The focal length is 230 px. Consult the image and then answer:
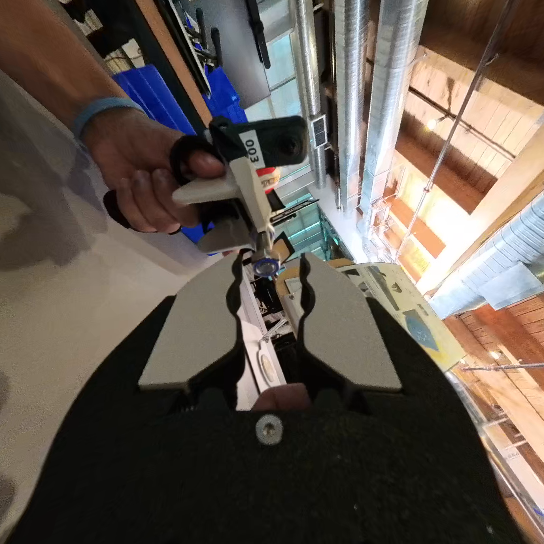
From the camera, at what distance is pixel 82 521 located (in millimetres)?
38

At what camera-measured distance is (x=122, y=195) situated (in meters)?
0.187

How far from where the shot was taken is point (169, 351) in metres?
0.070

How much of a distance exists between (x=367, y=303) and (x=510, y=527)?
0.060 m

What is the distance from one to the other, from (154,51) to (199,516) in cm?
79.4

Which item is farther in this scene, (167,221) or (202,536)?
(167,221)

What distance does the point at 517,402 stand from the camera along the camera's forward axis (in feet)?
12.650

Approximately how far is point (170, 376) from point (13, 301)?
14.9cm

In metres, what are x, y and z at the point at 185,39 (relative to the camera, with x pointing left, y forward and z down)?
(0.192, 0.507, -0.517)

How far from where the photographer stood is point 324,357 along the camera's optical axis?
0.226 ft

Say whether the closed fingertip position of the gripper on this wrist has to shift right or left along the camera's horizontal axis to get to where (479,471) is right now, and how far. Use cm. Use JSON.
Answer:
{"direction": "right", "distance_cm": 4.3}

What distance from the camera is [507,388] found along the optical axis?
12.972 feet

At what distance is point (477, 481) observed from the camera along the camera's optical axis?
45mm

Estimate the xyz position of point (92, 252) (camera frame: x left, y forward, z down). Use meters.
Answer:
(0.168, 0.213, -0.019)

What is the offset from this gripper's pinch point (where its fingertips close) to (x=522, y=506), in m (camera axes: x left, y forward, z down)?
(-3.878, 3.384, 3.638)

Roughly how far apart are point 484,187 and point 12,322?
160.36 inches

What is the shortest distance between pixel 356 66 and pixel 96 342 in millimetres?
4132

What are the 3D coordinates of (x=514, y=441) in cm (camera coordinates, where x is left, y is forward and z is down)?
(-426.8, 401.4, 297.7)

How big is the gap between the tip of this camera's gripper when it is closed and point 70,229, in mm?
189

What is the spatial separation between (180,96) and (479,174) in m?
3.682

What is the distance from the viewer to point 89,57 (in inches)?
8.16

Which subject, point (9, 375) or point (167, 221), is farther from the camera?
point (167, 221)

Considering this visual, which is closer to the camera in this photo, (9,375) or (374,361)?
(374,361)

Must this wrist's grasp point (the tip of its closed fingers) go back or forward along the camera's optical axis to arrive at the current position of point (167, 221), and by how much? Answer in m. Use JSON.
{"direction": "forward", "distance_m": 0.053}

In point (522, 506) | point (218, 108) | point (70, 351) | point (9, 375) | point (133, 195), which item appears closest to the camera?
point (9, 375)

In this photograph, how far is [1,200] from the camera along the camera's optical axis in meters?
0.158

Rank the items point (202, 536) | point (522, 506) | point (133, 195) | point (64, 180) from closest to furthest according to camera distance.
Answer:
point (202, 536)
point (133, 195)
point (64, 180)
point (522, 506)
